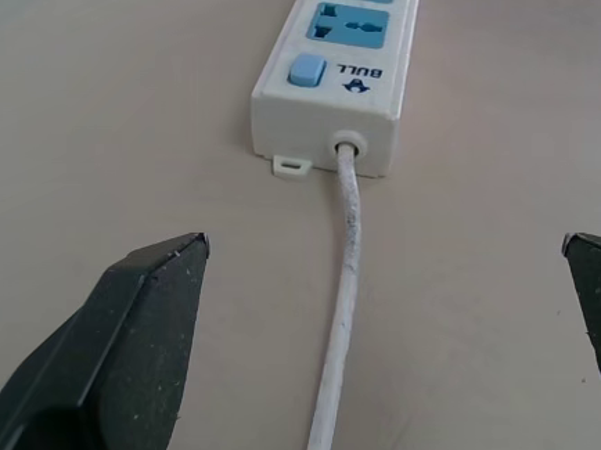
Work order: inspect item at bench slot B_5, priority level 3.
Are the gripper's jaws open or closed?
The gripper's jaws are open.
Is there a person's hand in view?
No, there is no hand in view.
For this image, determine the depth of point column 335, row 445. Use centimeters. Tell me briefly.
I'd estimate 15.1 centimetres.
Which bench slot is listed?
The listed bench slot is B_5.
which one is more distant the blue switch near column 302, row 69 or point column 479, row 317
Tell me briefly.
My answer is the blue switch near column 302, row 69.
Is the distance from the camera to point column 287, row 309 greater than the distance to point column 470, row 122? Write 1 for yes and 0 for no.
0
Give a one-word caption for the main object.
Powerstrip
